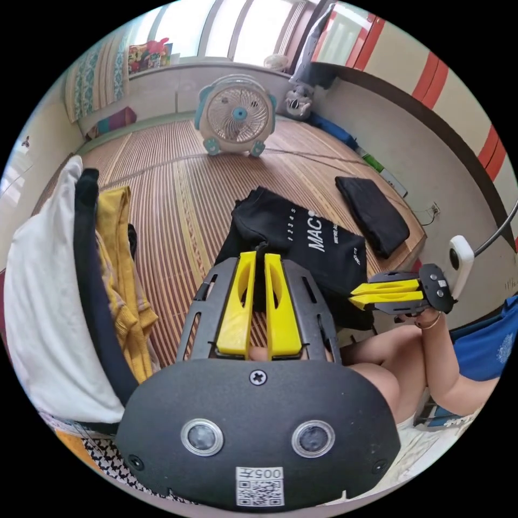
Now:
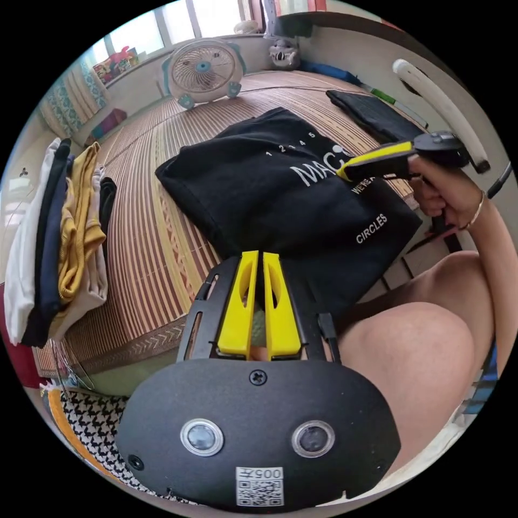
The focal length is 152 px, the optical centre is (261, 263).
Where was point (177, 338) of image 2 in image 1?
hidden
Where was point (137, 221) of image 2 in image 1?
[178, 296]
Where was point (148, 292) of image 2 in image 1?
hidden
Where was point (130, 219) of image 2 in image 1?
[167, 290]
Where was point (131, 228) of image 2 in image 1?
[171, 301]
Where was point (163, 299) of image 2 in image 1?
hidden
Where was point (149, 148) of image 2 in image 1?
[173, 197]
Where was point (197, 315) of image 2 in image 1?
on the gripper
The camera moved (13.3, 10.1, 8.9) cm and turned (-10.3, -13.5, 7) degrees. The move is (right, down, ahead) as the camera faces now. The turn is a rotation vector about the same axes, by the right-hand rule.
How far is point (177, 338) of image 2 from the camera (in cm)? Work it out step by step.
Match in image 1: hidden, so can't triangulate
Depth ≈ 16.9 cm
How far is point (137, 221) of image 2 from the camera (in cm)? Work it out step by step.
Match in image 1: (178, 296)
Lens distortion: too large to triangulate
Depth ≈ 21.1 cm
